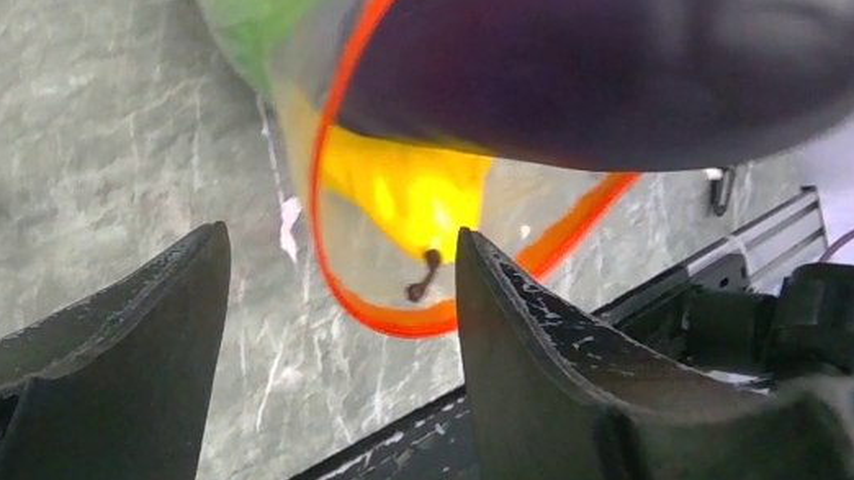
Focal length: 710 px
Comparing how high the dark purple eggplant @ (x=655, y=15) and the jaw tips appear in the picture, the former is higher.
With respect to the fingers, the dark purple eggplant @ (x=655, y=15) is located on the right.
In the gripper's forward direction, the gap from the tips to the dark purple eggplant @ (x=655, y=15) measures 0.018 metres.
